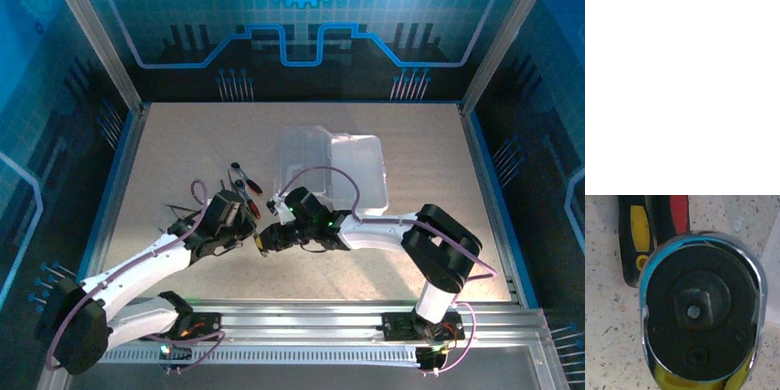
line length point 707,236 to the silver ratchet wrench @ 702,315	19mm.
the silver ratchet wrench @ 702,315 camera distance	74mm.
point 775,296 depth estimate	219mm.
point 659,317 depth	76mm.
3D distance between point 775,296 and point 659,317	160mm.
